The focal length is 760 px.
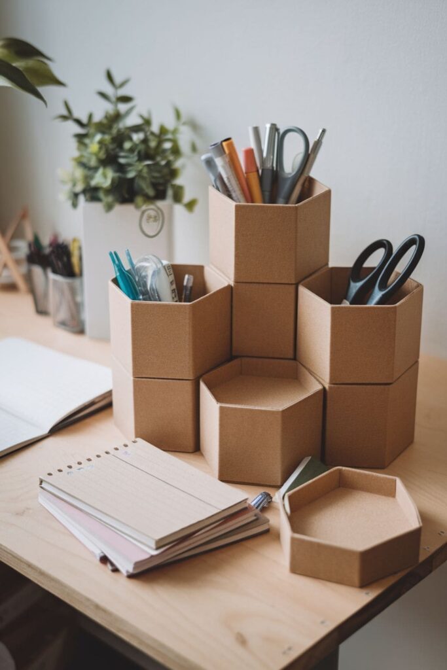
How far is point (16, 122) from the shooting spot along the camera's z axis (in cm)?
149

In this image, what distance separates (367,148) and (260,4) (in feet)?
0.85

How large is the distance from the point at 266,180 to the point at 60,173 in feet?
1.27

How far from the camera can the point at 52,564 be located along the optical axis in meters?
0.65

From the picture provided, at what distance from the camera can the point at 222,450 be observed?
0.76 m

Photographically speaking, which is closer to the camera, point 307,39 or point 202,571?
point 202,571

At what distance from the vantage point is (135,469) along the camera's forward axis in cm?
74

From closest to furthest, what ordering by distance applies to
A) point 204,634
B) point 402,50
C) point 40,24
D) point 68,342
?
point 204,634, point 402,50, point 68,342, point 40,24

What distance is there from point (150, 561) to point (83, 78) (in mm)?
970

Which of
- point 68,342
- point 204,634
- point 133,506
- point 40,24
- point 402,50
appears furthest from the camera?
point 40,24

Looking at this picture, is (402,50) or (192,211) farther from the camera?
(192,211)

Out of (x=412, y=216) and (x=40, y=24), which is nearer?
(x=412, y=216)

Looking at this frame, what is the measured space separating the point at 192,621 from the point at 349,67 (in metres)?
0.74

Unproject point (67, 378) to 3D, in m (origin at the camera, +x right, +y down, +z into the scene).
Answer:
(-0.21, 0.06, 1.00)

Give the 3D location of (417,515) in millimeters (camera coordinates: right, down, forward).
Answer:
(167, 156, 655)

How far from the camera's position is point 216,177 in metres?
0.85

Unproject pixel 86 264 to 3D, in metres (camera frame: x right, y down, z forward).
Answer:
(-0.20, -0.10, 1.12)

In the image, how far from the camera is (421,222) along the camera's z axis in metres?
1.00

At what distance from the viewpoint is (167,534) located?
0.63 meters

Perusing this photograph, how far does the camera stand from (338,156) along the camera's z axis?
3.45ft

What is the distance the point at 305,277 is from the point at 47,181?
0.80 m

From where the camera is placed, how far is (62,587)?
63 cm

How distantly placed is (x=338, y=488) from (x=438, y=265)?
40cm
